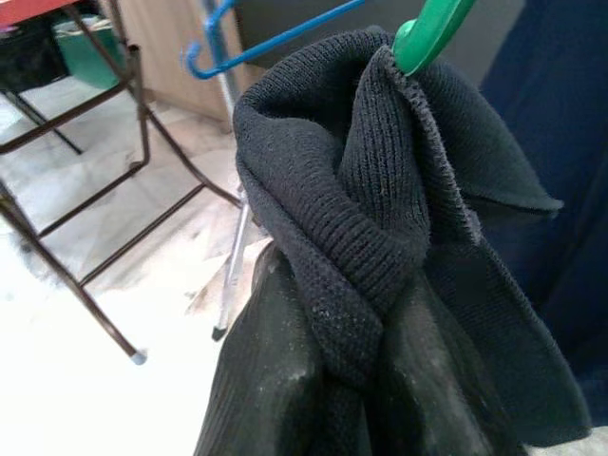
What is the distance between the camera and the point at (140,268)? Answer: Approx. 103.3cm.
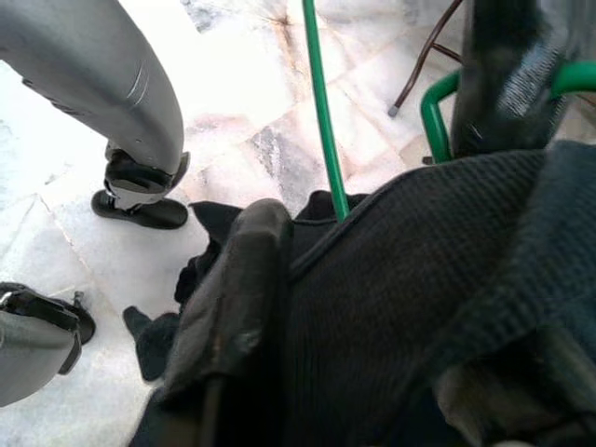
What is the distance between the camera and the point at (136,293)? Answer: Approx. 74.7cm.
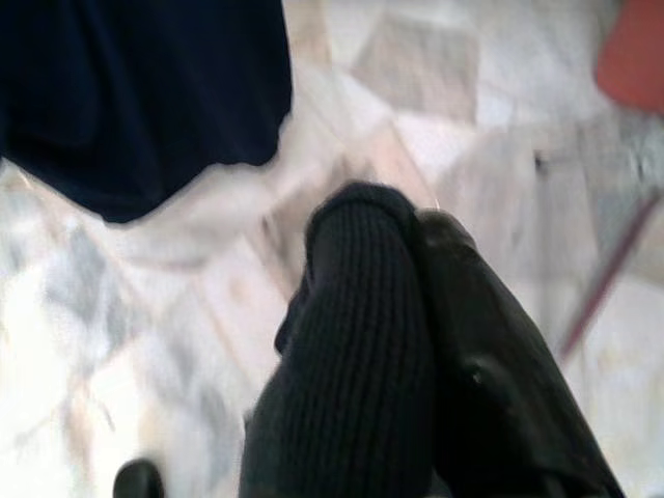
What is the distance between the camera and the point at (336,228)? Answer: Approx. 7.1cm.
